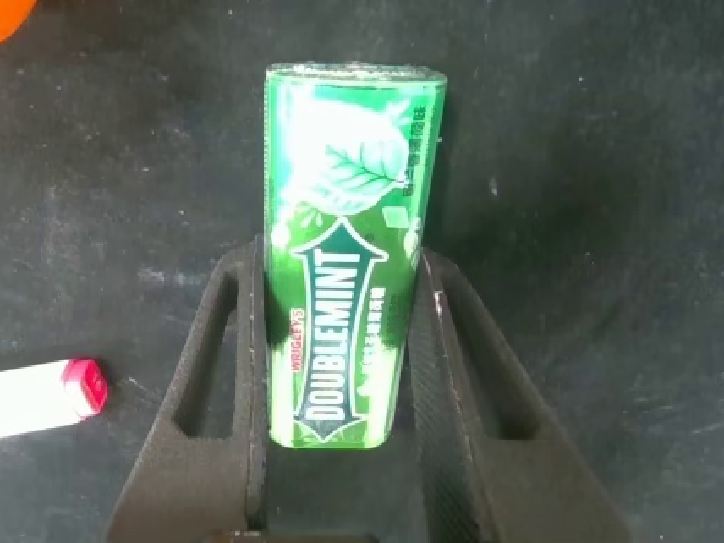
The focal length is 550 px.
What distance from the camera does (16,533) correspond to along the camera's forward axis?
150 mm

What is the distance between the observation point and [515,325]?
0.130 m

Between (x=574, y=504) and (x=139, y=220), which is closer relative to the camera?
(x=574, y=504)

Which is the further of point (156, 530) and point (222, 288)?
point (222, 288)

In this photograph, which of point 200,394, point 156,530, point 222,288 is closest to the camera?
point 156,530

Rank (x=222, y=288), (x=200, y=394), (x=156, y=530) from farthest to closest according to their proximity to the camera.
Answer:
1. (x=222, y=288)
2. (x=200, y=394)
3. (x=156, y=530)

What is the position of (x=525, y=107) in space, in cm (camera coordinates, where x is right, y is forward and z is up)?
(2.9, 10.6, 3.0)

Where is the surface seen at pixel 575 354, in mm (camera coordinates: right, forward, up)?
(50, 135, -20)

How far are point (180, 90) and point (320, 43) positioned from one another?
0.026 meters

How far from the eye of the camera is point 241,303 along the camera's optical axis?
9.8 centimetres

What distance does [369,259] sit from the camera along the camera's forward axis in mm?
101

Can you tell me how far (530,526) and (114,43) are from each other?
98 millimetres

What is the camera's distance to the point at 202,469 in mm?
70

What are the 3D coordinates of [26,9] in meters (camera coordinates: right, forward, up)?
(-0.055, 0.084, 0.043)

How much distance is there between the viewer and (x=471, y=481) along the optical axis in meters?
0.076

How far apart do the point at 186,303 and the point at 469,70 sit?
0.241 feet

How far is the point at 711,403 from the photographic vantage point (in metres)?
0.147

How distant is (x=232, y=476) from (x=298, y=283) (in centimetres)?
4.1

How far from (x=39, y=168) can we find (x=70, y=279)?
2.5 cm

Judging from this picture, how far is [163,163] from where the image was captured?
10.3 centimetres

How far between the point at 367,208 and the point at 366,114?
1.6cm

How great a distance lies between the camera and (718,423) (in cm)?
15.1
